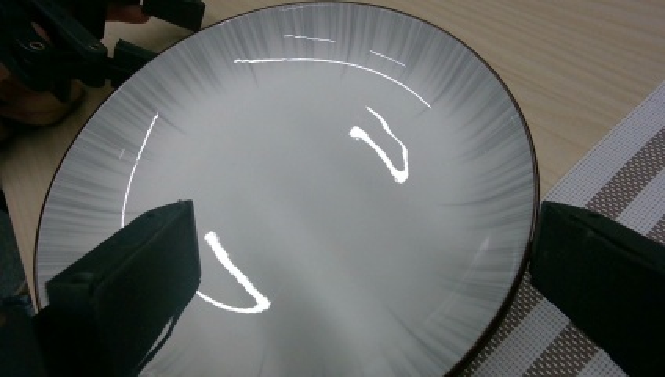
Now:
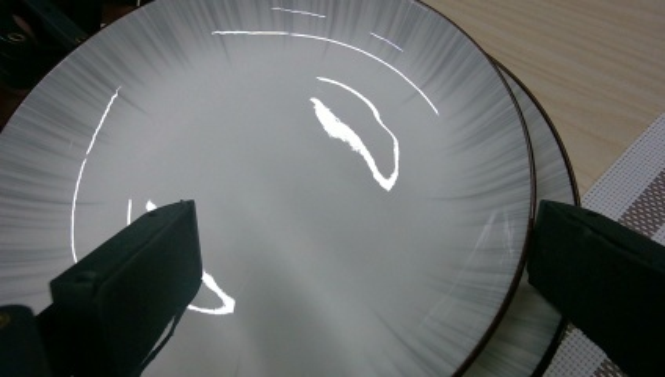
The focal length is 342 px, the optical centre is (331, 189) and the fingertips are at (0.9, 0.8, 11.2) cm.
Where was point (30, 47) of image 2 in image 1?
[49, 54]
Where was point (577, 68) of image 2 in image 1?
[551, 76]
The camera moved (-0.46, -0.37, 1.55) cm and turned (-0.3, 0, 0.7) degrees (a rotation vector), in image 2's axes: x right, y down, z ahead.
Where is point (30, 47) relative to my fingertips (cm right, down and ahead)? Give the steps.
Same point in image 1: (49, 54)
Lens distortion: small, but the parallax is too slight for a reliable depth
Depth: about 15.1 cm
Right of the camera = (x - centre x) * depth / focal length = (30 - 331) * 15.1 / 342 = -13.3 cm
Down from the camera = (y - centre y) * depth / focal length = (47 - 189) * 15.1 / 342 = -6.3 cm
Offset = (right, down, depth) - fingertips = (-13.3, -6.3, 15.1) - (0.9, 0.8, 11.2) = (-14.2, -7.1, 3.9) cm
Would closing now pinch that exact spot? no
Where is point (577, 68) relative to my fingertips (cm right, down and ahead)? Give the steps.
Same point in image 1: (551, 76)
Lens distortion: small
With the camera's turn undone = (551, 76) rotated by (0.3, 0, -0.7) degrees = (550, 71)
Shift in x = 550 - 577 = -27 px
Pixels from centre = 550 - 331 = 219 px
Depth = (focal length * move right - pixels from centre * move ahead) / shift = (342 * (-0.46) - 219 * 1.55) / (-27) = (-157.32 - 339.45) / (-27) = -496.77 / (-27) = 18.4 cm
Right of the camera: about 13.5 cm
Down from the camera: about -6.6 cm
Offset = (right, down, depth) - fingertips = (13.5, -6.6, 18.4) - (0.9, 0.8, 11.2) = (12.6, -7.4, 7.2) cm
Would closing now pinch that exact spot? no
